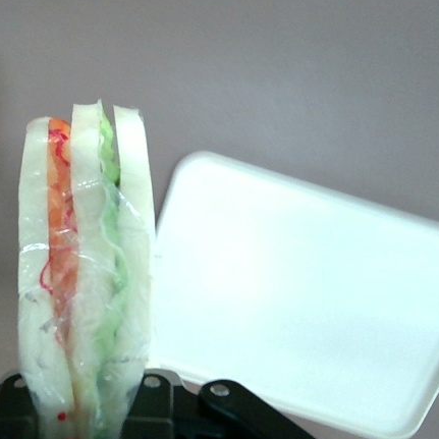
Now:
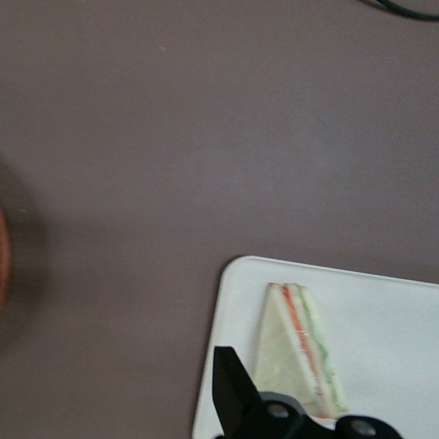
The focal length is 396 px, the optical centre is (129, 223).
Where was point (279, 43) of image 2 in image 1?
out of view
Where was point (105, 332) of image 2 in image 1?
hidden
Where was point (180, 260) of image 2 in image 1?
hidden
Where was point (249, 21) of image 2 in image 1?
out of view
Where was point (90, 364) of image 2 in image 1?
hidden
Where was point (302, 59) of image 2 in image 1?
out of view
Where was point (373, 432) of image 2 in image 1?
on the gripper
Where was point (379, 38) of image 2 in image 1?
out of view
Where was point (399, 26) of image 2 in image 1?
out of view
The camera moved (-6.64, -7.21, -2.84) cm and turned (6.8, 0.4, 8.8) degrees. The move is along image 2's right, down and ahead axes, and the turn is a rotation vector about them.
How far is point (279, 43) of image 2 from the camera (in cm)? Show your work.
Same point in image 1: out of view, so can't triangulate
Depth by eye ≈ 44.6 cm
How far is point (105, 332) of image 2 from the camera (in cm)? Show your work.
Same point in image 1: hidden, so can't triangulate
Depth by eye ≈ 48.4 cm
